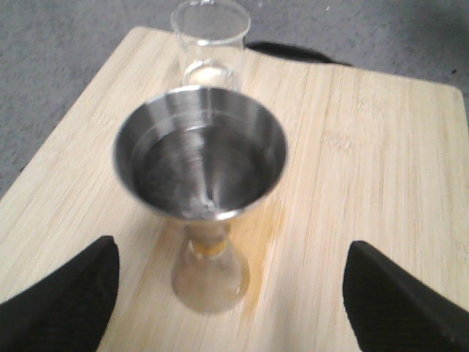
Looking through the gripper camera, what's the vertical distance between the gripper's aim line and the jigger seen at (201, 150)? Use cm. Return JSON. Use signs: + is down.
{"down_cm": -3.1}

Which way is the jigger seen at (201, 150) from the fingertips, left or right, and how far? Use cm. Return JSON. Count right as positive.
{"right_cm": -1.1}

What's the approach distance from the fingertips to the jigger seen at (201, 150)? Use cm. Return JSON.
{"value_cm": 2.2}

